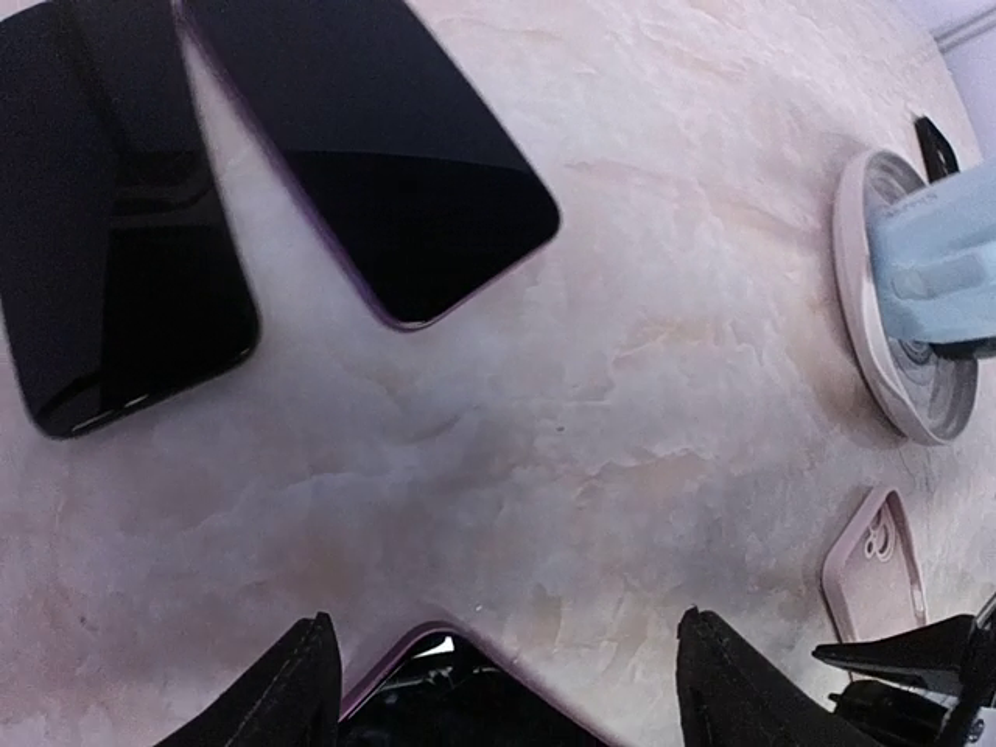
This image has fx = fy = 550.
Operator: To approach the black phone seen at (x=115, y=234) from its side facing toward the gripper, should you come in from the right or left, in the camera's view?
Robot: Right
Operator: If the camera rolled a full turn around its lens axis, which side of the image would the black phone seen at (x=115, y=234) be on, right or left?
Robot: Left
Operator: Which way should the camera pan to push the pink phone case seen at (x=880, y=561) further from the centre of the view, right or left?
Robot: Left
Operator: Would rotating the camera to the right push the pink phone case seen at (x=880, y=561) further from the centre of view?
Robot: No
